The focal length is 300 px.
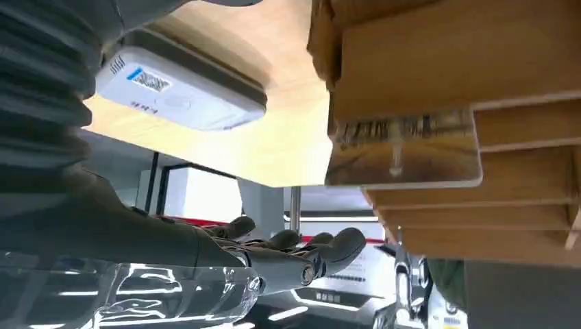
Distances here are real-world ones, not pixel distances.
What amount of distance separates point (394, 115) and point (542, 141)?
0.06 meters

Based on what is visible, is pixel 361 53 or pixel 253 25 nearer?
pixel 361 53

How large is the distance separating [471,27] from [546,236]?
149mm

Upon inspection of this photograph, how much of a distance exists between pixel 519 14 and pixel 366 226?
761.4 cm

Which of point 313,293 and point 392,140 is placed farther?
point 313,293

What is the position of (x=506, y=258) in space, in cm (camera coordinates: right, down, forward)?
(14.1, 6.0, 19.2)

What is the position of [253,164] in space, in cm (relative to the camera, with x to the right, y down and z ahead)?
(-6.9, -0.6, 53.8)

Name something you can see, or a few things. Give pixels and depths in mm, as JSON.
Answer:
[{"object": "sensor", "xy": [177, 89], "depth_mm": 221}, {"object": "glossy card", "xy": [404, 148], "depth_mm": 114}]

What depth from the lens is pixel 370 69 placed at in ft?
0.45

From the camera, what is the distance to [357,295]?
285.60 inches

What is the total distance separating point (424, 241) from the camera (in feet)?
0.72

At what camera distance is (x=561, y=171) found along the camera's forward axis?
0.15 metres

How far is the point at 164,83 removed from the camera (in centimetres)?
21.3

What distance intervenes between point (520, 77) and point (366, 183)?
0.221 ft

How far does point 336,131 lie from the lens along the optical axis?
0.14 m

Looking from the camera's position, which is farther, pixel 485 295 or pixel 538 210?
pixel 485 295

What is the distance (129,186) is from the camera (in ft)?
14.34

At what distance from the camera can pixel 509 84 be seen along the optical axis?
10.7 cm
